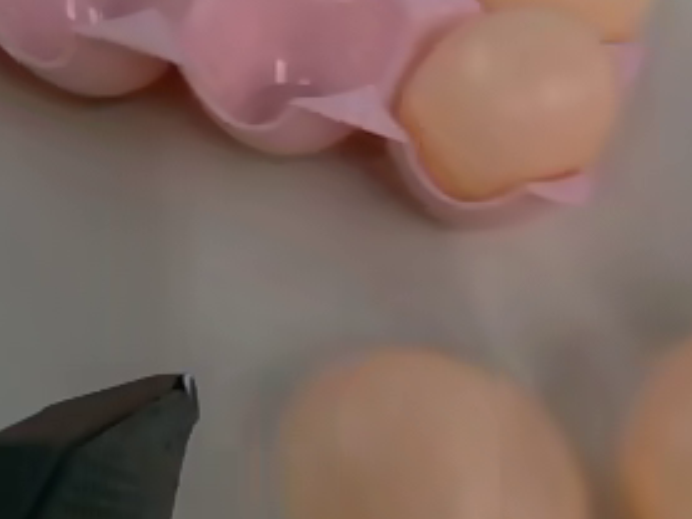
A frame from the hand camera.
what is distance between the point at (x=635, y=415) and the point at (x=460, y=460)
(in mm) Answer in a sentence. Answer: A straight line from the point at (x=635, y=415) to the point at (x=460, y=460) would be 33 millimeters long.
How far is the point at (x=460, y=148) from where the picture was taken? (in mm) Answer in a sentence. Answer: Measured from the camera, the point at (x=460, y=148) is 195 millimeters away.
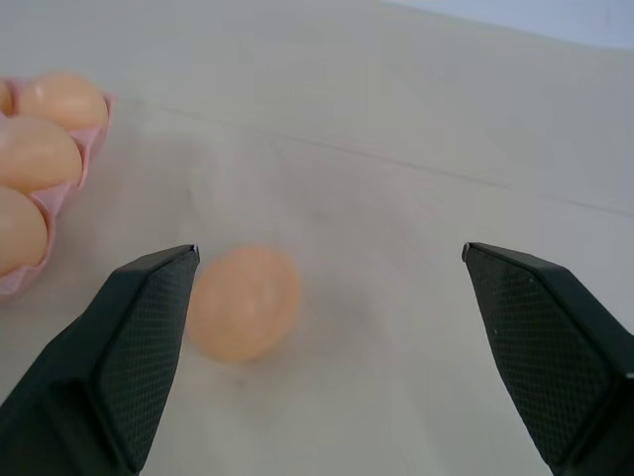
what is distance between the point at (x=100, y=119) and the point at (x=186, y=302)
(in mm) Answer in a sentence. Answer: A straight line from the point at (x=100, y=119) to the point at (x=186, y=302) would be 155 millimeters long.
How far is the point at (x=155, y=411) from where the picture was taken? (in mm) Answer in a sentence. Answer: Measured from the camera, the point at (x=155, y=411) is 73 millimeters away.
